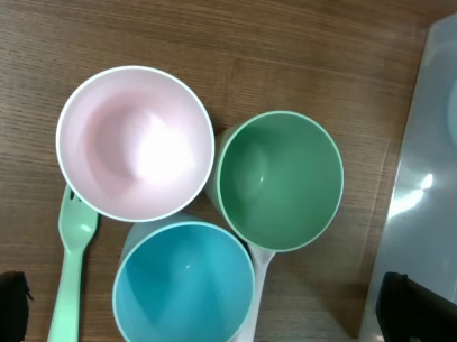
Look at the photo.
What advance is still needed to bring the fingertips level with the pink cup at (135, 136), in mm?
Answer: 166
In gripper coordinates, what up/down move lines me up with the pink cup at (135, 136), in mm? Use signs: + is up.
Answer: -25
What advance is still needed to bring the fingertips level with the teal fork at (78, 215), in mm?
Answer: 135
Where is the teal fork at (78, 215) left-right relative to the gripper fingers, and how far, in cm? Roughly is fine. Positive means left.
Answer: 9
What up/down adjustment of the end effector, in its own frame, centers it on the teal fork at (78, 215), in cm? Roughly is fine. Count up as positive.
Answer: -7
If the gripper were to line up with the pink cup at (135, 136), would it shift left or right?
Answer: left
